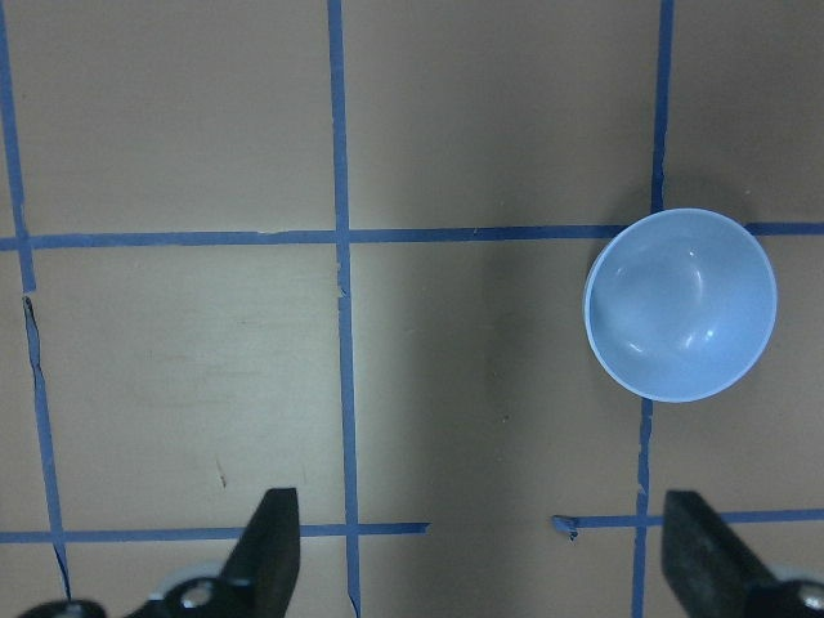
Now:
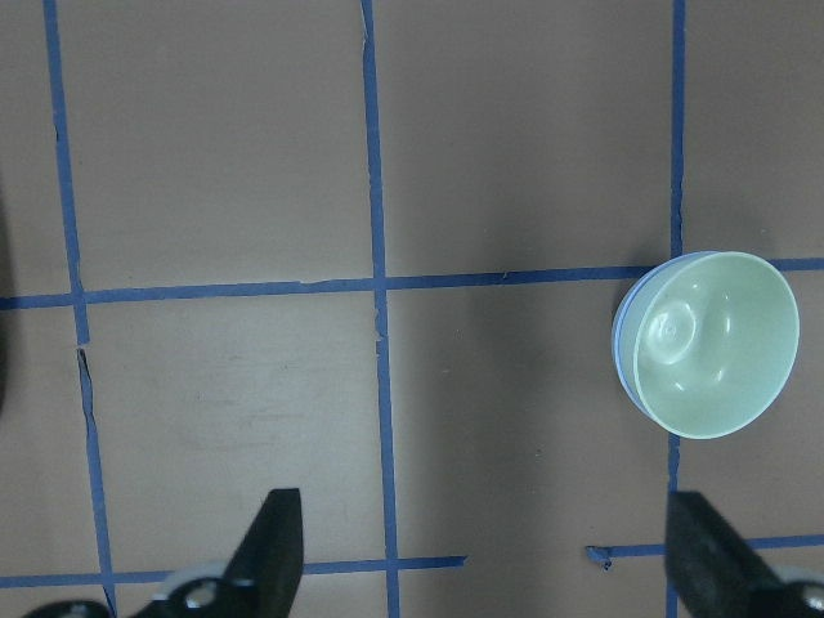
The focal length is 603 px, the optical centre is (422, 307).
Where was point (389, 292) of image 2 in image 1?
[352, 246]
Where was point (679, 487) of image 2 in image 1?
[650, 456]
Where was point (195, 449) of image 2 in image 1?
[147, 406]
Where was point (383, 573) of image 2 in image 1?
[342, 538]
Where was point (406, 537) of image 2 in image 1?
[366, 502]
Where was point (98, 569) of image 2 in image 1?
[48, 527]
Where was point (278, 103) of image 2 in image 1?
[236, 38]
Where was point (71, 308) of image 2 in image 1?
[16, 253]
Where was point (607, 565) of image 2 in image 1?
[573, 536]
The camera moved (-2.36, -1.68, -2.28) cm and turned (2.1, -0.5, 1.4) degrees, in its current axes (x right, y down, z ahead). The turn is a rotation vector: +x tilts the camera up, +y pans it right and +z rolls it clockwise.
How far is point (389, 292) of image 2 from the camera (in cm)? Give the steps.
Same point in image 1: (352, 246)
Lens distortion: small
With the camera's turn undone = (352, 246) rotated by (-2.1, 0.5, -1.4) degrees = (356, 270)
Shift in x = 356 - 389 = -33 px
Pixels from centre = 356 - 422 = -66 px
Depth = (focal length * move right - pixels from centre * move ahead) / shift = (603 * (-2.36) - (-66) * (-2.28)) / (-33) = (-1423.08 - 150.48) / (-33) = -1573.56 / (-33) = 47.7 cm
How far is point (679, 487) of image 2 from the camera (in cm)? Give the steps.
Same point in image 1: (650, 456)
Lens distortion: small
With the camera's turn undone = (650, 456) rotated by (-2.1, 0.5, -1.4) degrees = (662, 474)
Shift in x = 662 - 679 = -17 px
Pixels from centre = 662 - 422 = 240 px
Depth = (focal length * move right - pixels from centre * move ahead) / shift = (603 * (-2.36) - 240 * (-2.28)) / (-17) = (-1423.08 - (-547.2)) / (-17) = -875.88 / (-17) = 51.5 cm
